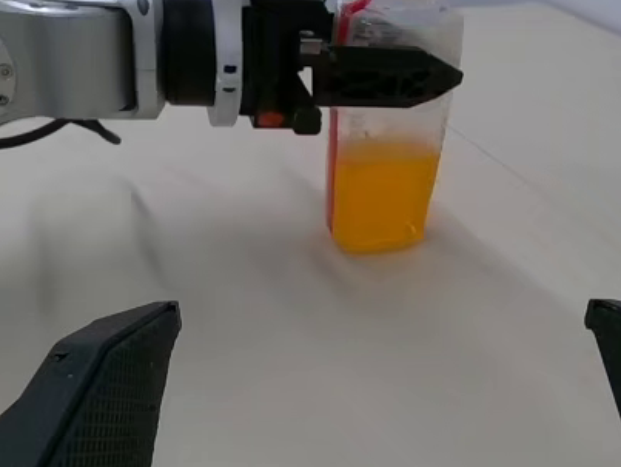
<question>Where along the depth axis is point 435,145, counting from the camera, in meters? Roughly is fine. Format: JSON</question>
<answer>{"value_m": 0.32}</answer>
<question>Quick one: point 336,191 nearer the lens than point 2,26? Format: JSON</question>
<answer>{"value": false}</answer>
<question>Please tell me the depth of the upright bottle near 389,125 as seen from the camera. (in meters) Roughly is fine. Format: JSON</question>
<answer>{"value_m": 0.30}</answer>
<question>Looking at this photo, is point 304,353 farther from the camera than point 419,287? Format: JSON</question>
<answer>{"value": false}</answer>
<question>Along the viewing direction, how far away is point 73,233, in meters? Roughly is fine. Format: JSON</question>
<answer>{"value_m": 0.36}</answer>
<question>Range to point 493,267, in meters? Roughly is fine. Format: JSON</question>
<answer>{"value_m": 0.34}</answer>
